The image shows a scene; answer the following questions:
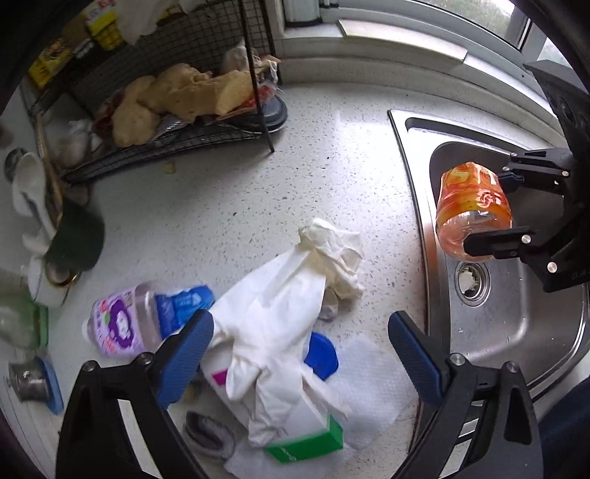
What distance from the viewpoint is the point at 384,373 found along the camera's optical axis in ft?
0.534

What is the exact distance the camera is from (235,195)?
220 mm

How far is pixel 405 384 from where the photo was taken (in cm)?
15.7

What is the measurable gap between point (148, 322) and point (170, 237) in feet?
0.335

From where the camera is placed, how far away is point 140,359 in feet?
0.197

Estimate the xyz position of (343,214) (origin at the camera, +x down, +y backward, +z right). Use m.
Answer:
(-0.032, -0.207, 0.041)

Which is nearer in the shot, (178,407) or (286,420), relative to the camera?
(286,420)

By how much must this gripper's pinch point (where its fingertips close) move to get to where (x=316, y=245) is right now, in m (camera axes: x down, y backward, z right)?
(-0.037, -0.030, 0.013)

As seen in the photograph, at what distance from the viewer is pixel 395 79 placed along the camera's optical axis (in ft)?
0.768

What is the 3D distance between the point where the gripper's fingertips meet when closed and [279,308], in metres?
0.019

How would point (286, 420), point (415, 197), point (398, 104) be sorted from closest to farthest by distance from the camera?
point (286, 420) < point (415, 197) < point (398, 104)

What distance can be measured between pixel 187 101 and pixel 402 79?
284 millimetres

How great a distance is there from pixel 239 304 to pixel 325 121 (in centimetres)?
22.7

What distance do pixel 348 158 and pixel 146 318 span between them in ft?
0.805

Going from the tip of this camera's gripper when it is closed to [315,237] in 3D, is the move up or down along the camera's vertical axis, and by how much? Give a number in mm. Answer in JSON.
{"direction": "up", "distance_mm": 43}

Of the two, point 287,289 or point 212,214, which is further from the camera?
point 212,214

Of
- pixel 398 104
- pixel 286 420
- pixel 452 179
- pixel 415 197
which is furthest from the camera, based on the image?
pixel 398 104

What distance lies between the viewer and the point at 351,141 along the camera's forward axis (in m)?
0.232

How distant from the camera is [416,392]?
0.153 meters

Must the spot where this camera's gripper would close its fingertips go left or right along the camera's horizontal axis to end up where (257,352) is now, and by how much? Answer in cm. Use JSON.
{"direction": "left", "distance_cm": 2.5}

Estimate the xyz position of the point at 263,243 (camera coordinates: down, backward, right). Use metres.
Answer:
(-0.005, -0.204, -0.033)

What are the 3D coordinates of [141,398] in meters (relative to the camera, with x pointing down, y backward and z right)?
(0.045, -0.044, -0.047)

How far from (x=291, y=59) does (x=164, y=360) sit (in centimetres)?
33.4

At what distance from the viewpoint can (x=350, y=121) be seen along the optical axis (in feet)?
0.793

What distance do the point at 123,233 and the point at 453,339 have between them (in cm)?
38.7

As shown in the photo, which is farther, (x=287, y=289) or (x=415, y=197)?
(x=415, y=197)

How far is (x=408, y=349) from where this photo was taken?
0.265 feet
